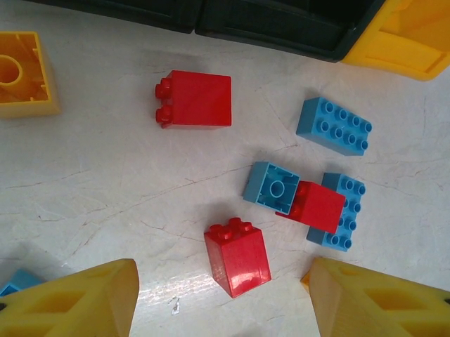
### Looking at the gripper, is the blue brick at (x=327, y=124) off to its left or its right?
right

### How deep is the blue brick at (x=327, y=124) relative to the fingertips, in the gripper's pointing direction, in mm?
about 147 mm

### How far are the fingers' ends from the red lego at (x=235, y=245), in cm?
about 9.0 cm

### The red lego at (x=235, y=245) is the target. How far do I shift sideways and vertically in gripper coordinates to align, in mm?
9 mm right, 52 mm down

